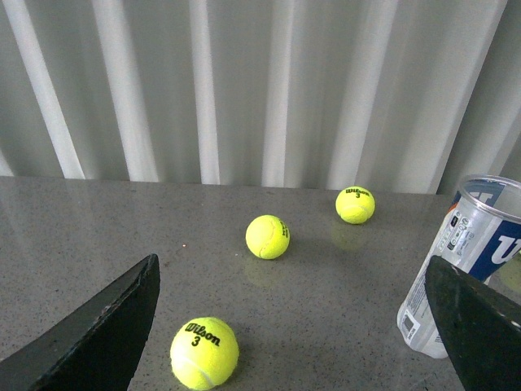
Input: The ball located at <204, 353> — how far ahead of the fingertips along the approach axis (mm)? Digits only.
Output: 117
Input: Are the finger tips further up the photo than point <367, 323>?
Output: yes
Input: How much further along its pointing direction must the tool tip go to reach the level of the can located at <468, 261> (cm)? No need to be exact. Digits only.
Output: 15
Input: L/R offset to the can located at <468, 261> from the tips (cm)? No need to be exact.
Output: right 18
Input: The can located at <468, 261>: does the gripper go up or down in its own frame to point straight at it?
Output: down
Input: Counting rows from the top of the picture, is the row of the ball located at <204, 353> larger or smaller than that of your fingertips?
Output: larger
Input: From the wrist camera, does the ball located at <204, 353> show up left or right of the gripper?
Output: left
